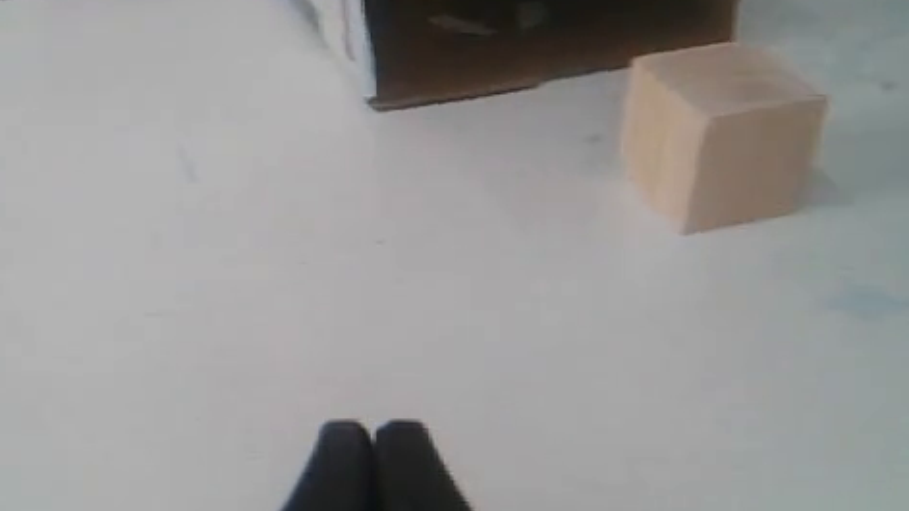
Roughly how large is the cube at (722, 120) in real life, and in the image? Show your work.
Actual size ≈ 8.5 cm
Edges: (711, 45), (739, 224)
Apparent size = √((739 - 711)² + (224 - 45)²) = 181 px
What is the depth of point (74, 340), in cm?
37.1
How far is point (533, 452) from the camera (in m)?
0.322
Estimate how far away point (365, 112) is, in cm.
52.4
